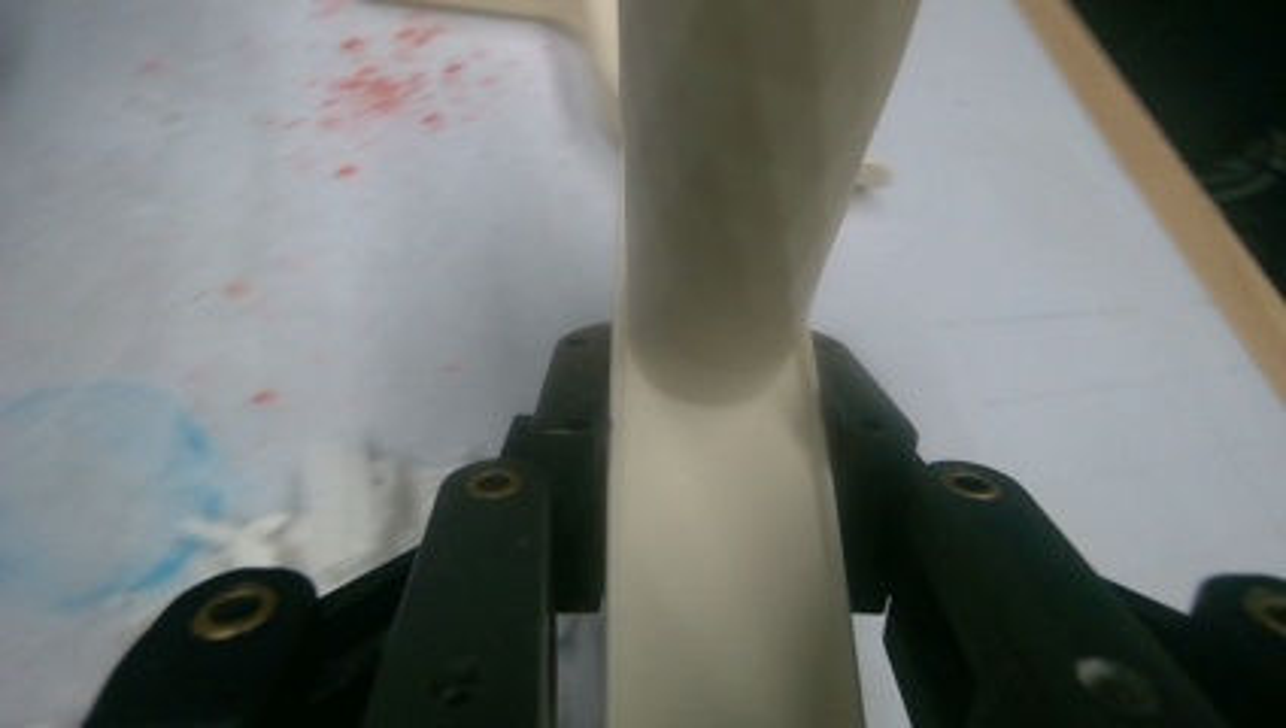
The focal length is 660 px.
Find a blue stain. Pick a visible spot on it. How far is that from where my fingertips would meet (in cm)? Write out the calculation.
Where the fingertips would meet: pixel (694, 402), depth ≈ 11.2 cm
Blue stain: pixel (110, 459), depth ≈ 13.3 cm
Ahead = object depth - fingertip depth = 13.3 - 11.2 = 2.1 cm
Right of the fingertips ≈ -11.7 cm
Down from the fingertips ≈ 1.3 cm
Straight-line distance = sqrt(ahead^2 + right^2 + down^2) = sqrt(2.1^2 + (-11.7)^2 + 1.3^2) = 12.0 cm
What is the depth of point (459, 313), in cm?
17.1
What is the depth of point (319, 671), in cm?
6.1
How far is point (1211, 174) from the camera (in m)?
1.330
